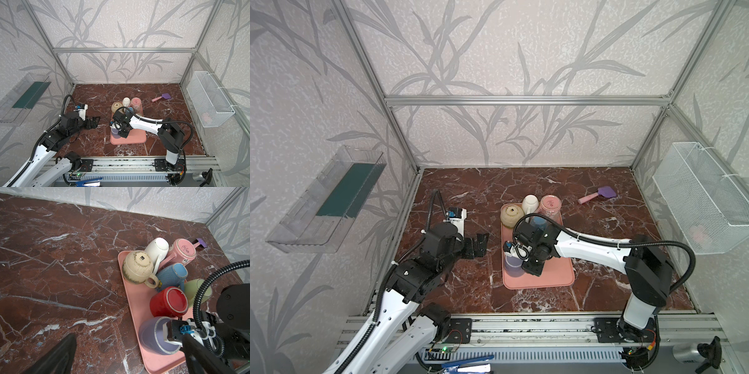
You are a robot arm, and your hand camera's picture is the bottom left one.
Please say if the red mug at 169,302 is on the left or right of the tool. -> Right for the red mug at 169,302.
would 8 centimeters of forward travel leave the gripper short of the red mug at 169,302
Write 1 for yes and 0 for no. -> 1
